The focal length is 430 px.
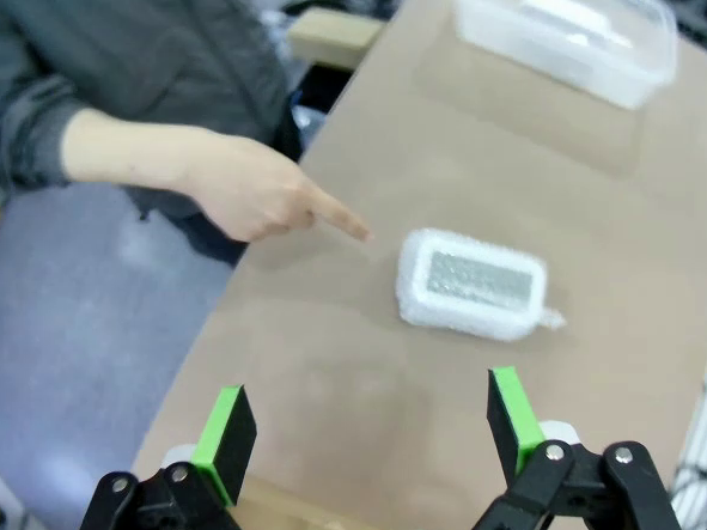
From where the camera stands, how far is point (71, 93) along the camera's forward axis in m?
0.368

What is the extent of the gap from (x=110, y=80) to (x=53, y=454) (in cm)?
164.4

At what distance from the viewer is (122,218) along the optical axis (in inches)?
65.65

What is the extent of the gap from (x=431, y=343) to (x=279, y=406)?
0.594 ft

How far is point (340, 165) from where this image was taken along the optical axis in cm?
54.1

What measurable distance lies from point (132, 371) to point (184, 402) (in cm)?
117.2

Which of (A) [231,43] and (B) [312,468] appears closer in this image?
(B) [312,468]

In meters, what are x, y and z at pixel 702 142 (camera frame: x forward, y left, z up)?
(0.505, -0.546, 0.193)

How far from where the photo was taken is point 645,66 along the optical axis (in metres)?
0.529

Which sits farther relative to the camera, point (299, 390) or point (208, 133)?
point (299, 390)

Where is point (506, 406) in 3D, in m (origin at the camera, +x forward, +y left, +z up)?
(0.116, -0.044, -0.041)

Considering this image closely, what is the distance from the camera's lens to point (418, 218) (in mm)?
510

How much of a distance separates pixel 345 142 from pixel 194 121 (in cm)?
20.6

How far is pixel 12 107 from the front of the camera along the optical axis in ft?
1.079

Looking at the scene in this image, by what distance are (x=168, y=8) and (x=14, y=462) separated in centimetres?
195.6

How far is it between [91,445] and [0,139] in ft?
4.738

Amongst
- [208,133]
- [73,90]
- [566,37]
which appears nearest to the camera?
[208,133]

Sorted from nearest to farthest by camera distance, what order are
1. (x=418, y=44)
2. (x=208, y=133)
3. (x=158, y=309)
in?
(x=208, y=133), (x=418, y=44), (x=158, y=309)

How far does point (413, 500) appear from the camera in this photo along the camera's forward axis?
415 mm

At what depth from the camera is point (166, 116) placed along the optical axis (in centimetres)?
49.9

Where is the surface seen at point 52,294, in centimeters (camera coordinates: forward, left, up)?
(159.5, 133.0, -13.1)

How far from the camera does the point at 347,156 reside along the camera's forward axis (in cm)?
54.5

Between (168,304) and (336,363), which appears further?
(168,304)
